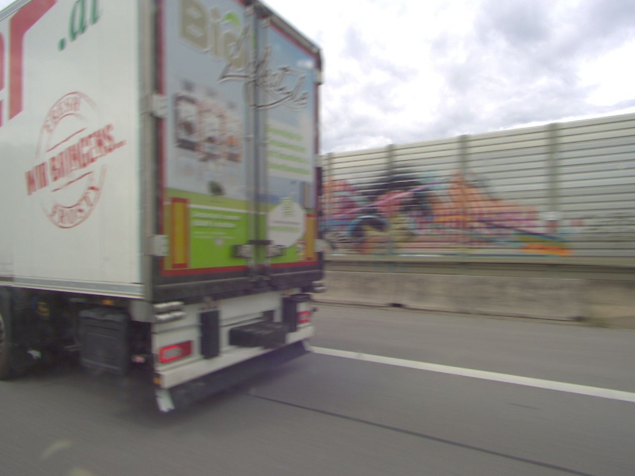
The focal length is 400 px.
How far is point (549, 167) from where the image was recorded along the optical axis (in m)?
9.57

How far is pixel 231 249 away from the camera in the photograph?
2.64 metres

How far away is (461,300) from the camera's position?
9.07m

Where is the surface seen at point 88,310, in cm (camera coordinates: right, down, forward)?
(-221, 67, 386)

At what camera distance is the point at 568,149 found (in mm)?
9380

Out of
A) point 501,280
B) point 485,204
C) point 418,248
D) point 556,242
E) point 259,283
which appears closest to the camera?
point 259,283

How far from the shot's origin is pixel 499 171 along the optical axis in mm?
10109

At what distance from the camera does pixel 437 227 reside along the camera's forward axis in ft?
35.5

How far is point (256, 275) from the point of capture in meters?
2.69

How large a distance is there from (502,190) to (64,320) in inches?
375

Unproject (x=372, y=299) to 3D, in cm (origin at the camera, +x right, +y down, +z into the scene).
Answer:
(136, 148, 1008)

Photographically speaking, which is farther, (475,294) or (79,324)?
(475,294)

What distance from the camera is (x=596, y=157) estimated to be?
9109mm

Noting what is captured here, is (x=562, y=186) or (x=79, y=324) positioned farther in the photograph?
(x=562, y=186)

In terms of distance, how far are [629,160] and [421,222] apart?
15.2ft

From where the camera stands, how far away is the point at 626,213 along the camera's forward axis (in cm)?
877

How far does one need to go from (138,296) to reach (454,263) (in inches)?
351

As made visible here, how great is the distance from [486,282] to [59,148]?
8192 mm

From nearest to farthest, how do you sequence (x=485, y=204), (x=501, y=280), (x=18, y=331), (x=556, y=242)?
(x=18, y=331) < (x=501, y=280) < (x=556, y=242) < (x=485, y=204)

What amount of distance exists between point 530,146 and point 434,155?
89.3 inches

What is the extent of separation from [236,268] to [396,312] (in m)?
7.56

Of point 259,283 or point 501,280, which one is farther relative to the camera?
point 501,280

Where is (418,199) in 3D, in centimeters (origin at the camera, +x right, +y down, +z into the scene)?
(276, -102, 1117)
